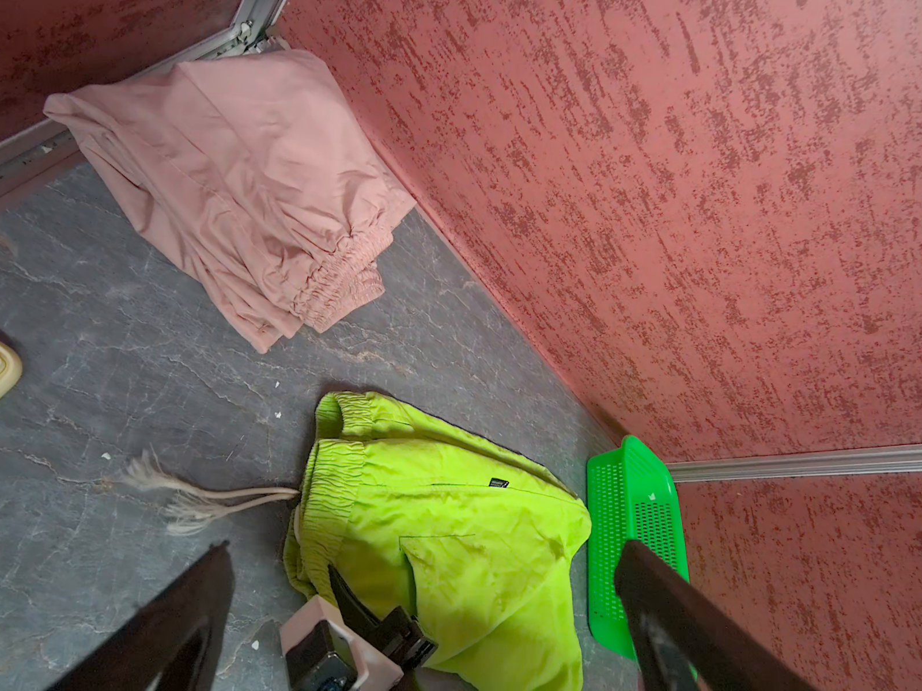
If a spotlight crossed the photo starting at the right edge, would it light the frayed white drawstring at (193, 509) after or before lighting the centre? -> After.
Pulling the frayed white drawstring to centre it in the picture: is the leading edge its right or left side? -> Right.
